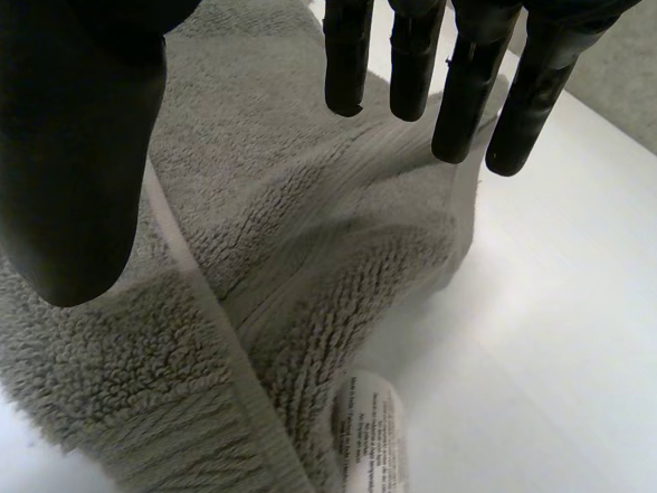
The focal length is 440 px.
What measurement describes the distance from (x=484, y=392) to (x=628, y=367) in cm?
10.6

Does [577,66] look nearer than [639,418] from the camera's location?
No

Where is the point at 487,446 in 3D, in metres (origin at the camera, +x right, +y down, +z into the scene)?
(0.067, 0.084, 0.182)

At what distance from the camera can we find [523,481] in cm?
17.8

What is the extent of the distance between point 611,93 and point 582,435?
0.566 metres

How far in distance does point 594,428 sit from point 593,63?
22.69 inches

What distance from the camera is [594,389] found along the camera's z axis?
222mm

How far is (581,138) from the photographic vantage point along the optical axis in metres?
0.527

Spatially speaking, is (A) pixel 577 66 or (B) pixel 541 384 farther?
(A) pixel 577 66

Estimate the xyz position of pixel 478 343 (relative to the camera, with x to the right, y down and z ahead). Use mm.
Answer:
(74, 48, 215)

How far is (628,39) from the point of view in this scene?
1.862ft

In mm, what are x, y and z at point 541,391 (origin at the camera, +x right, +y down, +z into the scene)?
(103, 70, 209)

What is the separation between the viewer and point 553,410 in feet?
0.670

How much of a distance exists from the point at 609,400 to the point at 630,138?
51.6 cm

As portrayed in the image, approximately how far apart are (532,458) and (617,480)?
1.64 inches

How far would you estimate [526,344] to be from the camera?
0.742ft

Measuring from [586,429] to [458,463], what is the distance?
75mm

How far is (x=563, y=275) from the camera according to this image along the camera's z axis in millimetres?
277

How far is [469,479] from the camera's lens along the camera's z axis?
171 mm

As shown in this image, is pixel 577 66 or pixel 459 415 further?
pixel 577 66

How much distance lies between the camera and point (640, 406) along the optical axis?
0.224 metres
